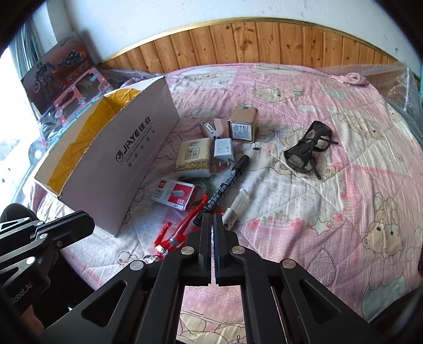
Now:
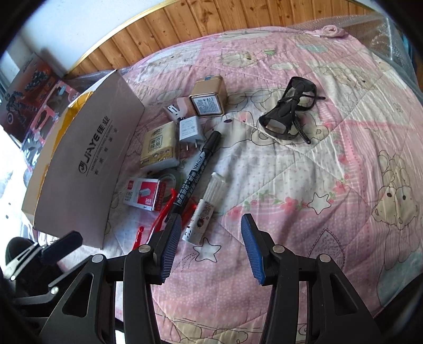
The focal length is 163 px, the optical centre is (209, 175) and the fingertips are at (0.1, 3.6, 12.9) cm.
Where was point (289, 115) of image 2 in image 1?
[307, 153]
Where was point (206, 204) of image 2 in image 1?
[232, 213]
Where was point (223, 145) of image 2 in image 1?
[249, 168]
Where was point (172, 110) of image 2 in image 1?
[208, 128]
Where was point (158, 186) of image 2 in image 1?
[192, 190]
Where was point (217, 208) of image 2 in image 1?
[239, 218]
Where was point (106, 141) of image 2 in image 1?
[144, 139]
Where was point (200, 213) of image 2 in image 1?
[227, 219]
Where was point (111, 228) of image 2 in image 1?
[131, 219]
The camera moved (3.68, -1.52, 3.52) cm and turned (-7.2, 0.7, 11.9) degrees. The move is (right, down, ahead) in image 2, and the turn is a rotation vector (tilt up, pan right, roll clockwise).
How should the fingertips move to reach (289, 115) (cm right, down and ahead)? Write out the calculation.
Match in image 1: (307, 153)
Lens distortion: too large to triangulate
Depth by eye ≈ 18.0 cm
Right of the camera ≈ 10.2 cm
Down from the camera ≈ -7.6 cm
Offset = (right, down, depth) - fingertips = (10.2, -7.6, 18.0) - (0.1, 3.6, 12.9) = (10.1, -11.2, 5.1) cm
Between the fingers? no
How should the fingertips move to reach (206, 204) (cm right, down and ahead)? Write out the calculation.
Match in image 1: (232, 213)
Lens distortion: small
Without the rotation = (232, 213) rotated by (7.2, -0.7, -11.9) degrees = (235, 187)
Parallax in x = 235 - 206 = 29 px
Pixels from centre = 235 - 209 = 26 px
Depth = (focal length × move right - pixels from centre × move ahead) / parallax = (163 × 3.68 - 26 × 3.52) / 29 = (599.84 - 91.52) / 29 = 508.32 / 29 = 17.5 cm
Right of the camera = (x - centre x) × depth / focal length = (206 - 209) × 17.5 / 163 = -0.3 cm
Down from the camera = (y - centre y) × depth / focal length = (204 - 175) × 17.5 / 163 = 3.1 cm
Offset = (right, down, depth) - fingertips = (-0.3, 3.1, 17.5) - (0.1, 3.6, 12.9) = (-0.4, -0.5, 4.6) cm
Between the fingers? no
